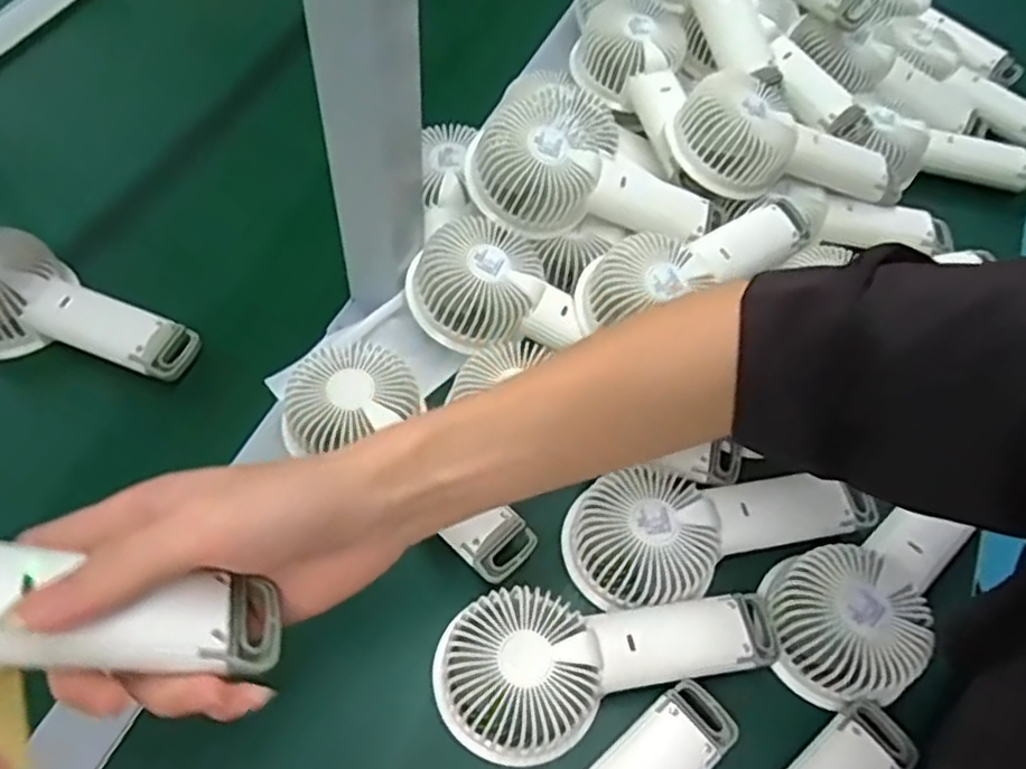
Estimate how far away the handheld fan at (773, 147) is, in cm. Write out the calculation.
Opposite edges: (692, 89), (879, 202)
True size ~ 16.0 cm
Size in pixels = sqrt((879 - 692)**2 + (202 - 89)**2) = 218 px
Focal length ~ 750 px
Depth = focal length * true size / size in pixels = 750 * 16.0 / 218 = 55.0 cm
